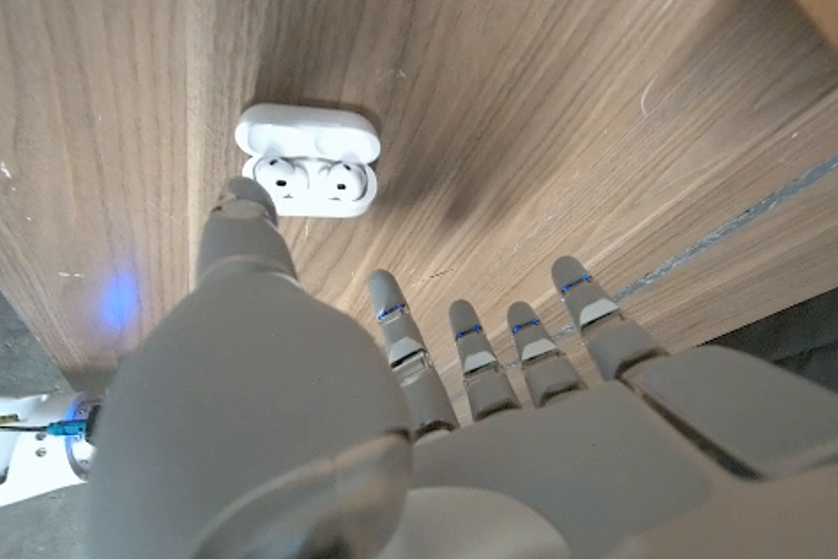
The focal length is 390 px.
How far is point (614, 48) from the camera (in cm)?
16.8
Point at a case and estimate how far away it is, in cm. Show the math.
Position in the image: (308, 160)
Endpoints: (248, 159), (372, 164)
Size in the image = √((372 - 248)² + (164 - 159)²) = 124 px
Physical size ≈ 5.4 cm
Distance = focal length · physical size / size in the image = 390 · 5.4 / 124 = 17.0 cm
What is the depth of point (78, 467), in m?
0.377
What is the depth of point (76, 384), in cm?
39.8
